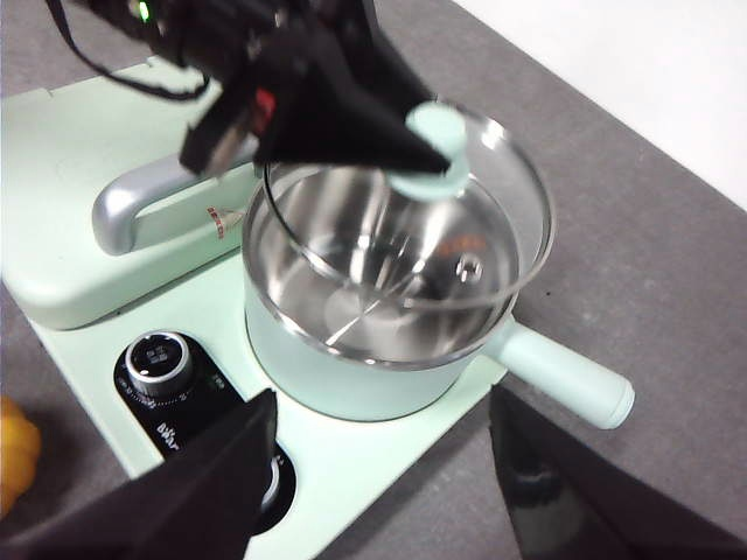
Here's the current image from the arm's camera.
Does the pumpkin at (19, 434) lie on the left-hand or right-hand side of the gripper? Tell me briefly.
Left, that's it.

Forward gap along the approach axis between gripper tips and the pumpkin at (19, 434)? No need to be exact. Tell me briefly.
Looks like 137 millimeters.

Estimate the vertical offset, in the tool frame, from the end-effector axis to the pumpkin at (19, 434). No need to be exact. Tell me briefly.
Roughly 114 millimeters down.

